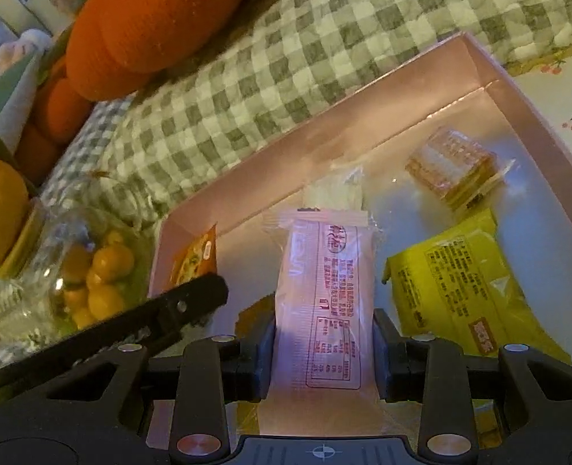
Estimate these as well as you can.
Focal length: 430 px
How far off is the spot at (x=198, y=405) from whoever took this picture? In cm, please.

About 7.0 cm

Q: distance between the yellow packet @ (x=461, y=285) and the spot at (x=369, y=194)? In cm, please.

About 10.8 cm

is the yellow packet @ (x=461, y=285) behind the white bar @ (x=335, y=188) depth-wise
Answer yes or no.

No

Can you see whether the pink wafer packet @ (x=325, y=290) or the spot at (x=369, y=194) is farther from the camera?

The spot at (x=369, y=194)

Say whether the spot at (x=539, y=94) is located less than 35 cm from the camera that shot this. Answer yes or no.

Yes

